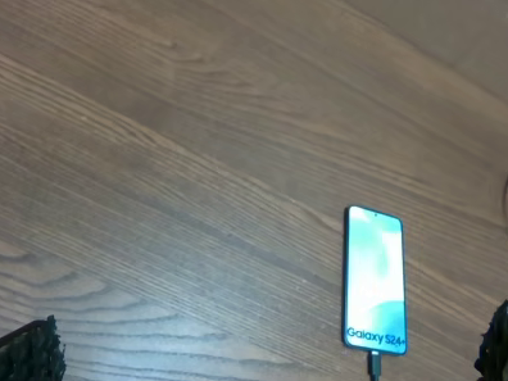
[request] Looking down the gripper's axis, how far ahead of the tips is the phone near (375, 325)?
A. 45cm
B. 26cm
[reply] B. 26cm
[request] What's the lateral misalignment of the phone relative to the jaws?
A. left: 12cm
B. right: 12cm
[reply] B. right: 12cm
